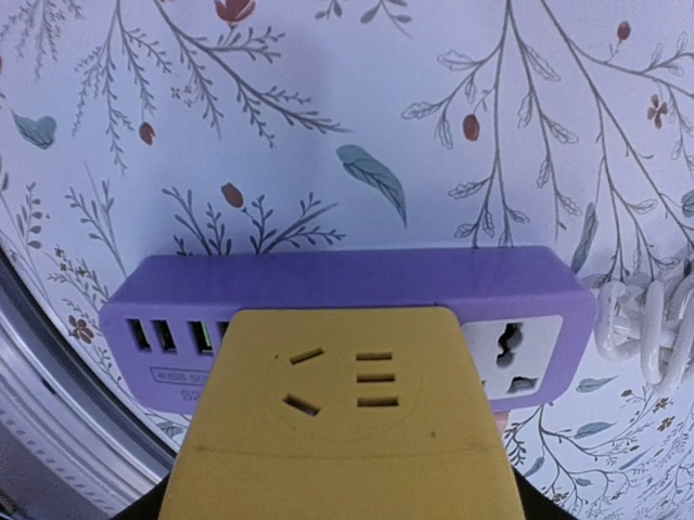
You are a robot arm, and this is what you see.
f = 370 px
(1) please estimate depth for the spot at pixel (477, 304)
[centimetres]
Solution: Close to 9.3 cm.
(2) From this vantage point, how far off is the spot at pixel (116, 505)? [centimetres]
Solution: Estimated at 21.7 cm.
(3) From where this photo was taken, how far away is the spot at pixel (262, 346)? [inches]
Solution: Around 3.0 in.
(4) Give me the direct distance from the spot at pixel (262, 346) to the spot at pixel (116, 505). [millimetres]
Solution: About 290 mm, straight-line.
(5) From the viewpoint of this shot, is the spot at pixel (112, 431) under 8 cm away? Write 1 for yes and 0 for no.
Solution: 0
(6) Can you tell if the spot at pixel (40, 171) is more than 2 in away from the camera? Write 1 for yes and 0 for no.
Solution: 1
